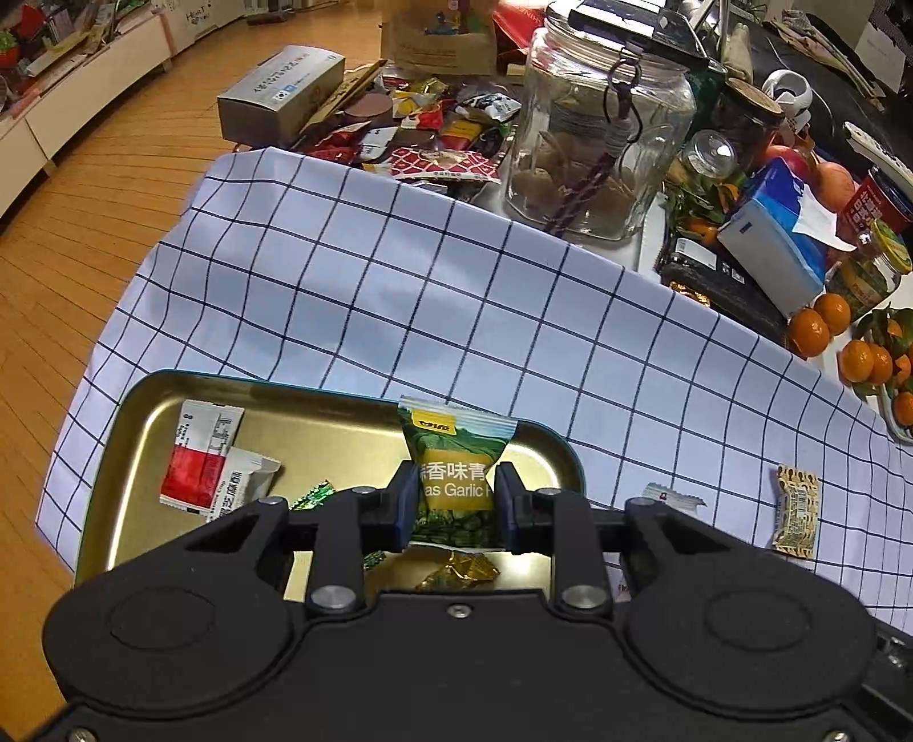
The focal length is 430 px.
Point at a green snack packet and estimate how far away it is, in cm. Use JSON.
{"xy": [455, 444], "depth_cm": 15.1}
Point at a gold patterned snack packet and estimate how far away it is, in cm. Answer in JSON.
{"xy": [797, 505], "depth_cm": 23.0}
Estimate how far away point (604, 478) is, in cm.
25.8
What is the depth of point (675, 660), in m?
0.042
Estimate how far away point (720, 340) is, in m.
0.271
